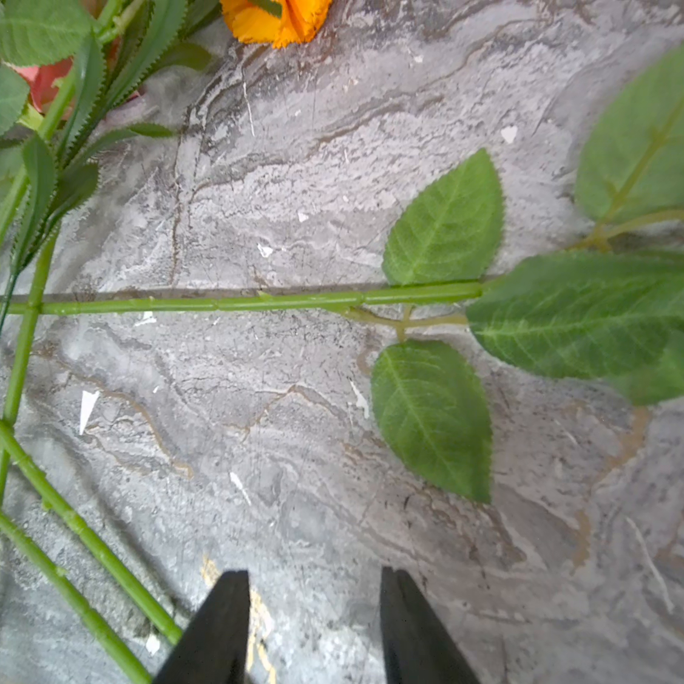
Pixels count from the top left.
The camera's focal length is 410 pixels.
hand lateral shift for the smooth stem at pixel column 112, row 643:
left 8 centimeters
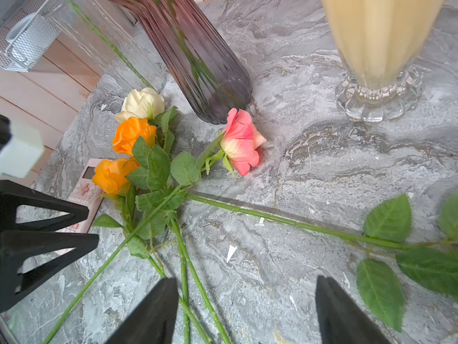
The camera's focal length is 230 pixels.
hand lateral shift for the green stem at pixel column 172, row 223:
left 10 centimeters
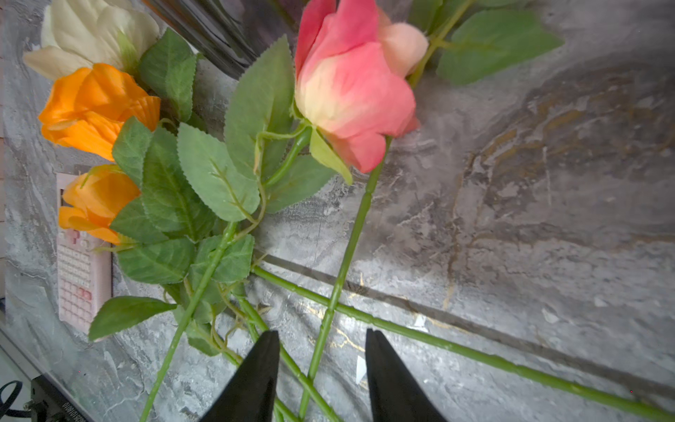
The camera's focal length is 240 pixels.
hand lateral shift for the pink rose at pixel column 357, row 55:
right 1 centimeter
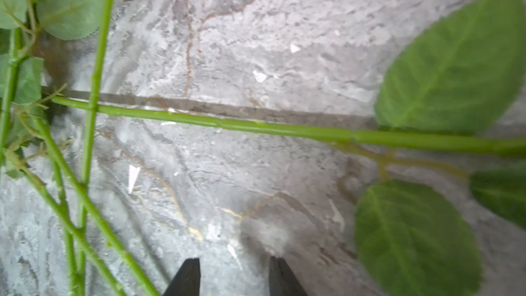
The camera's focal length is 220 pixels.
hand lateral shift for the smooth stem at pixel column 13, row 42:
left 15 centimeters
